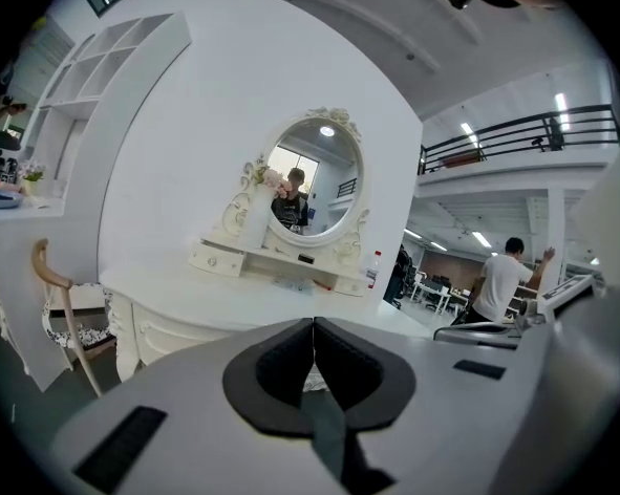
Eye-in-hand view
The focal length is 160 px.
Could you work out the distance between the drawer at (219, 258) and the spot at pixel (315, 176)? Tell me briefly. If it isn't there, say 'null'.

Roughly 0.537 m.

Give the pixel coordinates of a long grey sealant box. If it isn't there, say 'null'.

null

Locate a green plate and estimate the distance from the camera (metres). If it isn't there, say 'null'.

null

